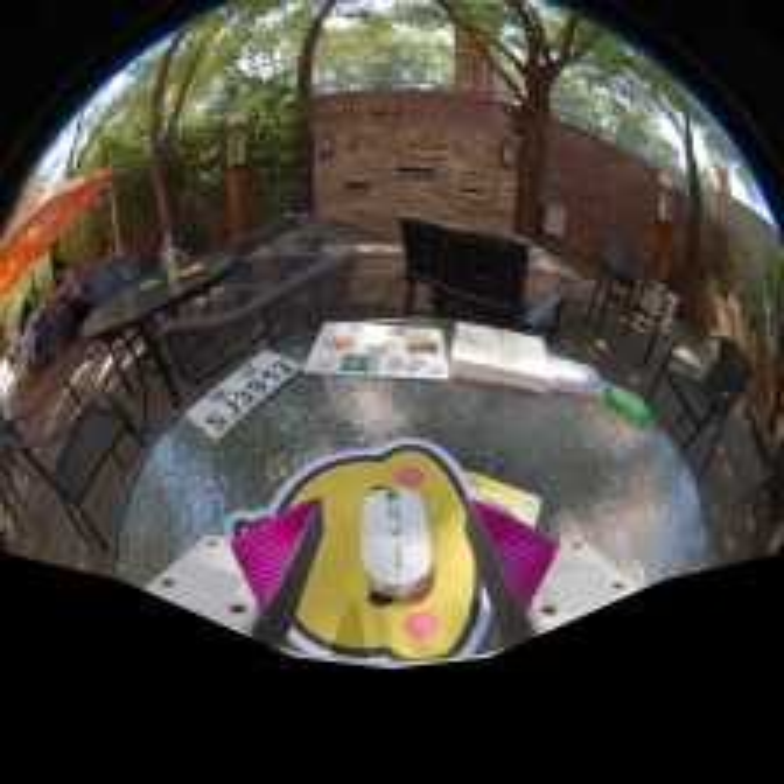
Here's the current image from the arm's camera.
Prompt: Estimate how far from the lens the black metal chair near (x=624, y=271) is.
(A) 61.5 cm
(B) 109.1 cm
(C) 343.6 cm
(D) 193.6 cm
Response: (D) 193.6 cm

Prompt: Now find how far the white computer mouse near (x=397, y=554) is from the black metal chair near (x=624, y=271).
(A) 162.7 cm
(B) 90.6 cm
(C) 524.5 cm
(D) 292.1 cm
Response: (D) 292.1 cm

